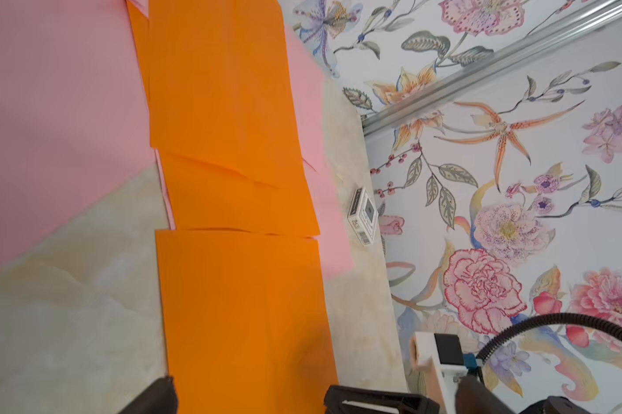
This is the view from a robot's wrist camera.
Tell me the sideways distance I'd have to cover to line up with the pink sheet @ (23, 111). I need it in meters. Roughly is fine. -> From here, 0.16 m left.
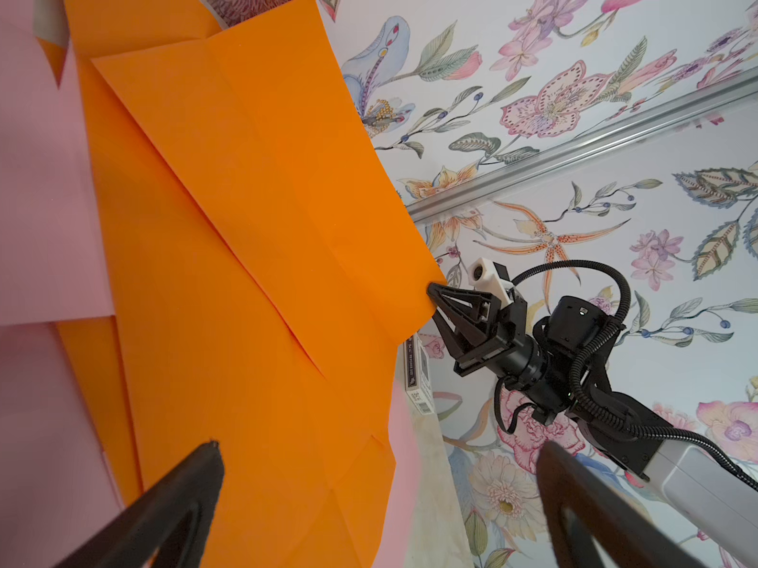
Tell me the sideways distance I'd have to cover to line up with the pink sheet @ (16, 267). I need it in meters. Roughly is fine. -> From here, 0.10 m left.
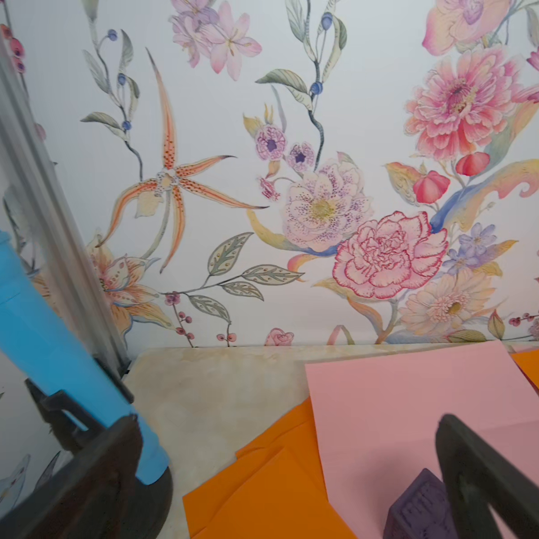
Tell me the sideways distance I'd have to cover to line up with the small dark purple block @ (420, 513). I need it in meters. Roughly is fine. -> From here, 0.11 m right.
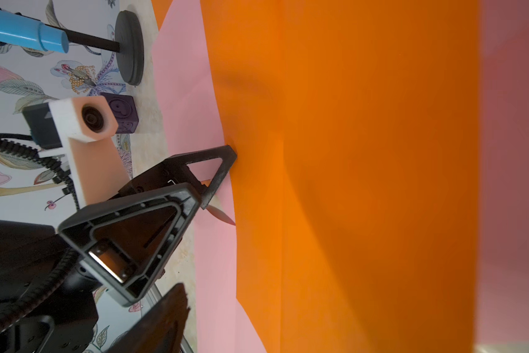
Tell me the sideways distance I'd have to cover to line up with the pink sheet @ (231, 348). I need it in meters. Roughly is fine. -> From here, 0.05 m left.
